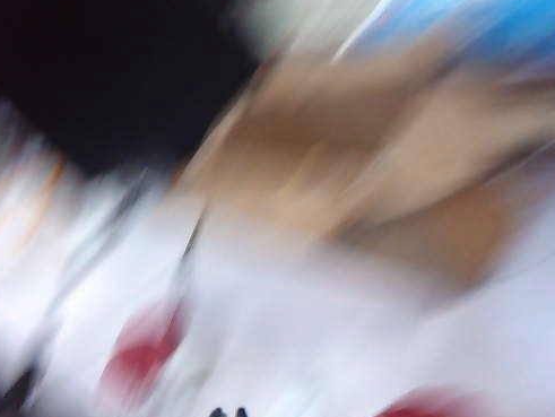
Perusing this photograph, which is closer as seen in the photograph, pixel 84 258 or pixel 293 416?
pixel 293 416

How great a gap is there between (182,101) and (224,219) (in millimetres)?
291

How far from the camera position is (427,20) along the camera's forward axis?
15.50 inches

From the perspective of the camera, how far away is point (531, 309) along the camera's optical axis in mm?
344

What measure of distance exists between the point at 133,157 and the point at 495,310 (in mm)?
477

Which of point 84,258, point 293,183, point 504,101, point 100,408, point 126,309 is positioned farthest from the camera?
point 84,258

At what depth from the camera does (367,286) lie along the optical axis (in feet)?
1.399

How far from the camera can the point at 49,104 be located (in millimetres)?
616

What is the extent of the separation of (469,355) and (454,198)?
105 mm

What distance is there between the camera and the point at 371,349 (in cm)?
37.8

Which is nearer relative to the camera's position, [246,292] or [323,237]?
[323,237]

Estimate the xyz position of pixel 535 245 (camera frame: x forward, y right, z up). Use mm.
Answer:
(382, 191, -28)

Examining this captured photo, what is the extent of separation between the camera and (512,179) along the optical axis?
37.3 cm

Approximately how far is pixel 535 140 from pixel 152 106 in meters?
0.416

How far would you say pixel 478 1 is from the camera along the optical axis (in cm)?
37.1

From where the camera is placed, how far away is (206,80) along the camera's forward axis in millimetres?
596

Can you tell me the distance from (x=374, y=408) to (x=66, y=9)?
0.490m

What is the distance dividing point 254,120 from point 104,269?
1.023ft

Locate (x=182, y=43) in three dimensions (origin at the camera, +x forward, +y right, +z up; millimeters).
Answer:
(568, -104, 181)

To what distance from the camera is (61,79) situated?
59.5cm

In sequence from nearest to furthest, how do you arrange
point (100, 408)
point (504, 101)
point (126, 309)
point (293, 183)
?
point (504, 101) < point (293, 183) < point (100, 408) < point (126, 309)

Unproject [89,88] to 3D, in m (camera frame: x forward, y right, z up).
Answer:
(0.603, -0.218, 0.139)
